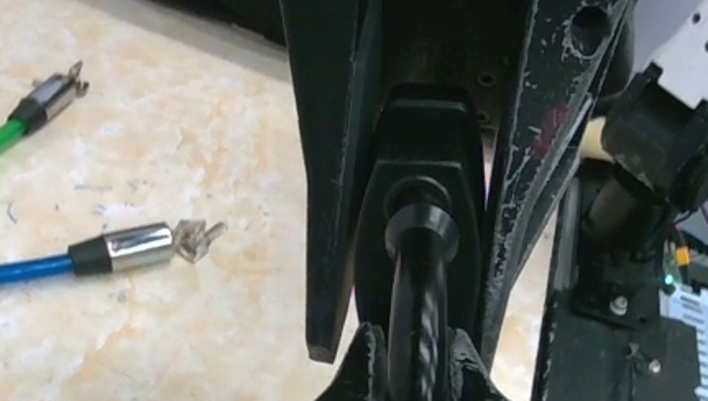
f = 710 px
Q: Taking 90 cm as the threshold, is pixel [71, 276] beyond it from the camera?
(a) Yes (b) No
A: b
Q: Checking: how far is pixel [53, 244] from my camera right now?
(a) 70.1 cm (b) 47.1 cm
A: b
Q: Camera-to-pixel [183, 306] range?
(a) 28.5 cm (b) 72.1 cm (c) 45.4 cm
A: c
